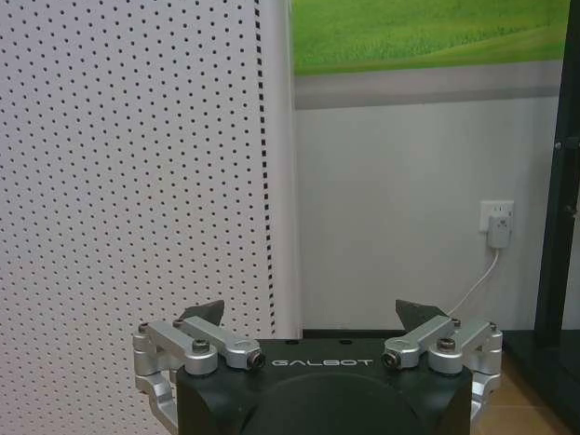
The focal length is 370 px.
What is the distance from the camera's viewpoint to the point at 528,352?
2.867 feet

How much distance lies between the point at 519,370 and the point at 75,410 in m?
0.935

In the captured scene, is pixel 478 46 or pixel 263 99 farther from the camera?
pixel 478 46

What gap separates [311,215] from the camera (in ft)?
3.343

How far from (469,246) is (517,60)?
1.570 feet

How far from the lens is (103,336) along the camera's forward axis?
0.534 metres

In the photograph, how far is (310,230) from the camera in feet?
3.373

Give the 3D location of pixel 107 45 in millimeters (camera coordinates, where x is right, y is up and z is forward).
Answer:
(-227, 215, 458)

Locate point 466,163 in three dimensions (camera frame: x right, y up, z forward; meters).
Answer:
(0.460, 0.140, 0.951)

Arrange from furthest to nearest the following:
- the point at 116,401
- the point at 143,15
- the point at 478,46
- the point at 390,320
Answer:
the point at 390,320, the point at 478,46, the point at 116,401, the point at 143,15

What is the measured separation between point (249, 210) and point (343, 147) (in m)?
0.558

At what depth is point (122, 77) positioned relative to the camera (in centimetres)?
46.1

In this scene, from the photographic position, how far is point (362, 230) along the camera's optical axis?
101.4cm

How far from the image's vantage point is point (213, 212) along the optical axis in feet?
1.601

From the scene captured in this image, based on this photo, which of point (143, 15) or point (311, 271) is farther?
point (311, 271)

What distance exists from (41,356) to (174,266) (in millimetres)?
264

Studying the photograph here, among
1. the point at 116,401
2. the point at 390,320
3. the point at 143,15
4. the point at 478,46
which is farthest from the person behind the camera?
the point at 390,320

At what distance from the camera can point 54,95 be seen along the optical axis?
1.548 feet

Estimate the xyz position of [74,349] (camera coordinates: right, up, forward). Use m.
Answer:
(-0.322, -0.198, 0.543)

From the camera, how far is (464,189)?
96.4 cm

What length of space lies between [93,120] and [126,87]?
0.062m

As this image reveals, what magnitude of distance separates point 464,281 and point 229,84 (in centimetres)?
86.3

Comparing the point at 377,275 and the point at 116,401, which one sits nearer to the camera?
the point at 116,401
